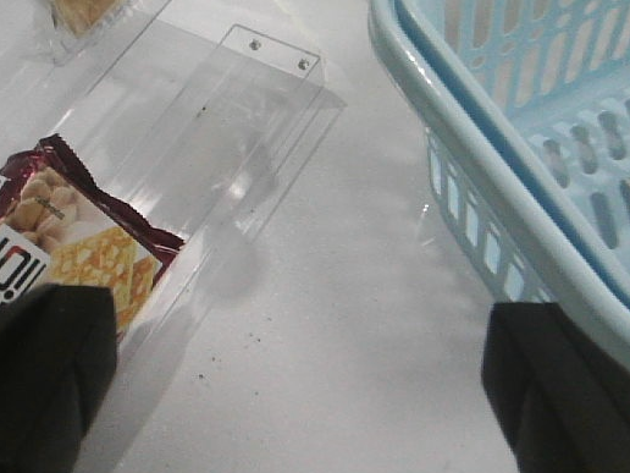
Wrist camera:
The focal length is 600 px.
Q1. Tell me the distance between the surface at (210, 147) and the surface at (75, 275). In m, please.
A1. It's about 0.155m.

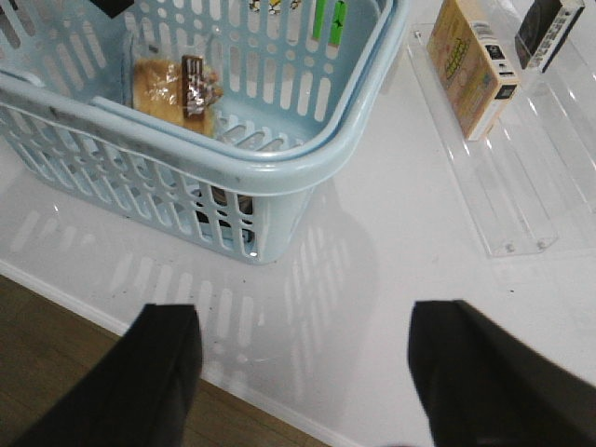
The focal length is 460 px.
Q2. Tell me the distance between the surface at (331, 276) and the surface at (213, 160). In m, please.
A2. It's about 0.207m.

